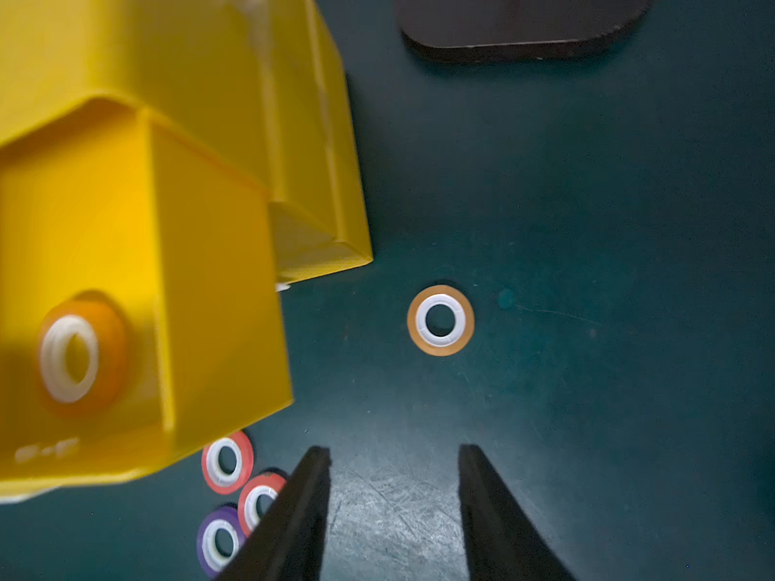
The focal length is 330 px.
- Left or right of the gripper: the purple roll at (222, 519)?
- Left.
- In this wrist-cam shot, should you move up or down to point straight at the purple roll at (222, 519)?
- Down.
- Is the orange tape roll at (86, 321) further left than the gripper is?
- Yes.
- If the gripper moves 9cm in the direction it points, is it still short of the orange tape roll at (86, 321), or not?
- No.
